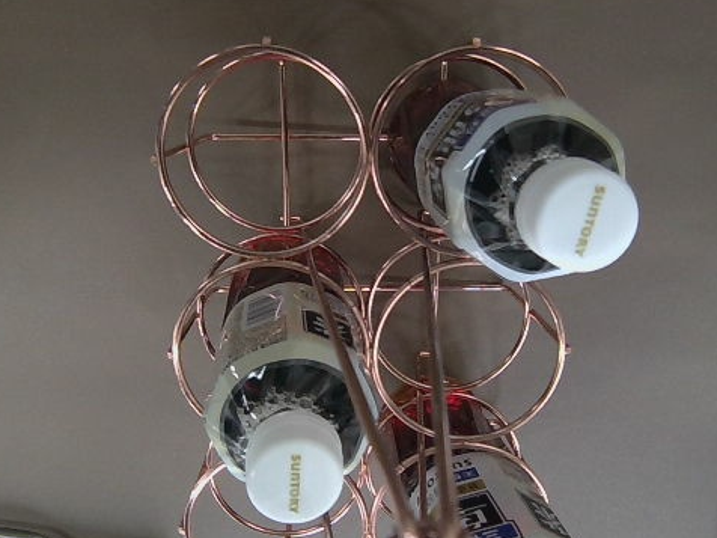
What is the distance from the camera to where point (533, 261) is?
0.258 m

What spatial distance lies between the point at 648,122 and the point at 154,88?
278 mm

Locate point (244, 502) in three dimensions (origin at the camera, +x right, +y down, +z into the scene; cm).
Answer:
(-7.7, 15.7, 47.0)

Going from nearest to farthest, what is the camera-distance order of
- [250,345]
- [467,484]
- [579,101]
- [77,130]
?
[250,345]
[467,484]
[579,101]
[77,130]

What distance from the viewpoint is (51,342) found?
45.0cm

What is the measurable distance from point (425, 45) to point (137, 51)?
0.161 metres

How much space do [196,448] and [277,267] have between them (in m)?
0.170

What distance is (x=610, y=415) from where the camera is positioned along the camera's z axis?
435 millimetres

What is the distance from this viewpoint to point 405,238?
41.6 cm

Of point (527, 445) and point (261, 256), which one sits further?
point (527, 445)

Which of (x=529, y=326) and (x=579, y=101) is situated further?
(x=529, y=326)

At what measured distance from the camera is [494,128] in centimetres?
25.1

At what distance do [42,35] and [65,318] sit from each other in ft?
0.556

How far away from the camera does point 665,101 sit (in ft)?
1.261

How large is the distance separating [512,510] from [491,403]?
0.445 ft

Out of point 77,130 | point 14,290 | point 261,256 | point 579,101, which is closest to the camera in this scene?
point 261,256

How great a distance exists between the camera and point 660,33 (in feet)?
1.232

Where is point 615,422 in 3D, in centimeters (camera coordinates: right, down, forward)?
(16.1, 9.7, 43.6)

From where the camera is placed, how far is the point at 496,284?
0.417 meters

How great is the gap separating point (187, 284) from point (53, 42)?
0.156 meters

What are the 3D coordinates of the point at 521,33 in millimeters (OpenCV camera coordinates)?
(88, -127, 381)

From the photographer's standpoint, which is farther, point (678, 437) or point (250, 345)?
point (678, 437)

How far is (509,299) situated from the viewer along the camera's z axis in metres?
0.420
